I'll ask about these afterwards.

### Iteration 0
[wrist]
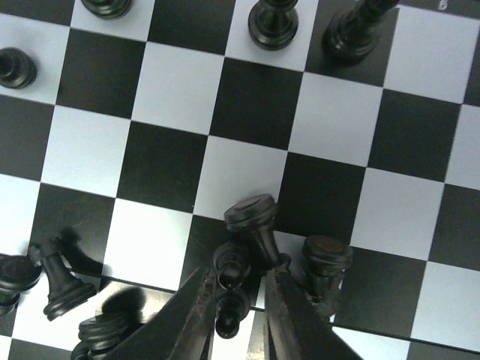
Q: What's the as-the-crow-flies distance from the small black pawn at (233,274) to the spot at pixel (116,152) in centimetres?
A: 6.5 cm.
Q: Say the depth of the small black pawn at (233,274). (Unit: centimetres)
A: 10.0 cm.

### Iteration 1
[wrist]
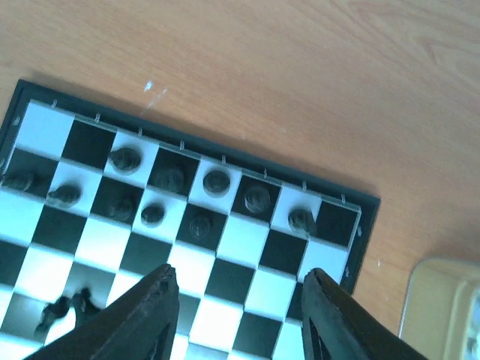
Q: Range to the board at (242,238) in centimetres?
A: 21.5 cm.
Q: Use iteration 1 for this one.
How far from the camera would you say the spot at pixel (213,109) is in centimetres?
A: 23.2 cm.
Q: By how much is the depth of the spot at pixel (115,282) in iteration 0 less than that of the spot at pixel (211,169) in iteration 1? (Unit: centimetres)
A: 9.7 cm.
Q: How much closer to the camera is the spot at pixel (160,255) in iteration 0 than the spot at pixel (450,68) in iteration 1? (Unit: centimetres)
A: 13.4 cm.
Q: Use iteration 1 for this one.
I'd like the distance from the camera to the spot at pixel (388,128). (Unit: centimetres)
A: 24.5 cm.
